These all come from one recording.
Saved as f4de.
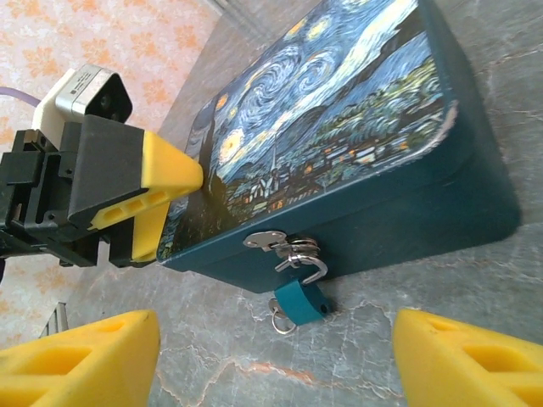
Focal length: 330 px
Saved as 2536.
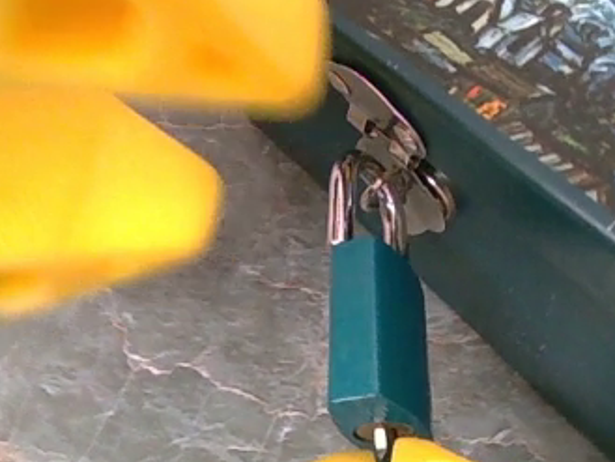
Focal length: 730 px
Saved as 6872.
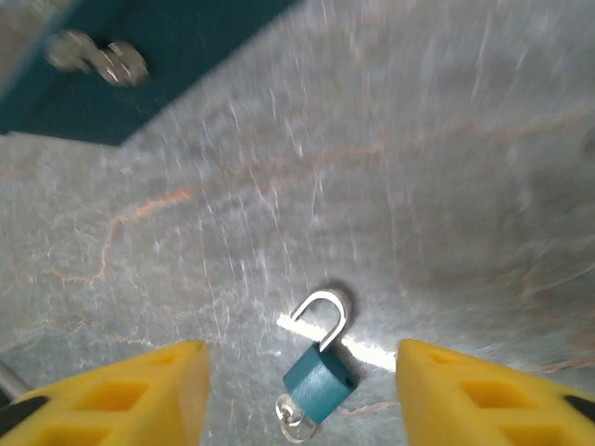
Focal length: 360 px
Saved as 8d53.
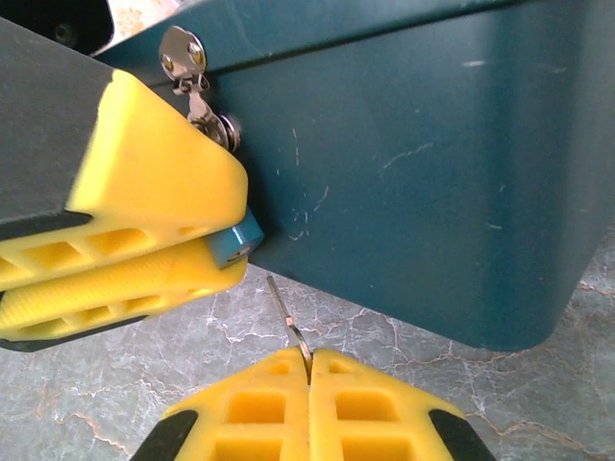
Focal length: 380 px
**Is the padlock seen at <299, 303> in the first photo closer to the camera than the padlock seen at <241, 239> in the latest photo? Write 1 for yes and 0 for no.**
0

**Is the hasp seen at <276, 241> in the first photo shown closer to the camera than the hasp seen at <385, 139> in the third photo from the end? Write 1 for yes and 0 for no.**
0

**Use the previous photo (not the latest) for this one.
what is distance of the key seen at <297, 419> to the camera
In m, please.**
0.164

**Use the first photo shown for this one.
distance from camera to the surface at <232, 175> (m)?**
0.170

